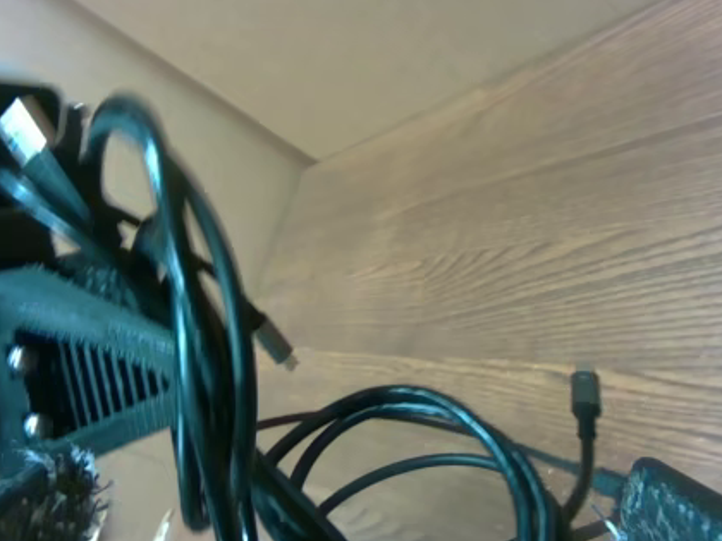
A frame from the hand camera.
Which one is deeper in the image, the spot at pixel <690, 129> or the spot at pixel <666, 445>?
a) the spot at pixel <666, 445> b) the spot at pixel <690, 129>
b
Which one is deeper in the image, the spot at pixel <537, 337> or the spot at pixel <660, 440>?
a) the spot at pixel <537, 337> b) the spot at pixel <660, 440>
a
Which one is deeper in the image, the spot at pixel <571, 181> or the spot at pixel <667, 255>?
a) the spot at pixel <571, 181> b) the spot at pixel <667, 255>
a
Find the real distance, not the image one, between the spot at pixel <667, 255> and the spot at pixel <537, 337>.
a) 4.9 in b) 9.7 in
a
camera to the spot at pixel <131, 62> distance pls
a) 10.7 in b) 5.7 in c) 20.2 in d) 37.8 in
d
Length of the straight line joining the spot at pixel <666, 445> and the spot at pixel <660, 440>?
0.2 in.
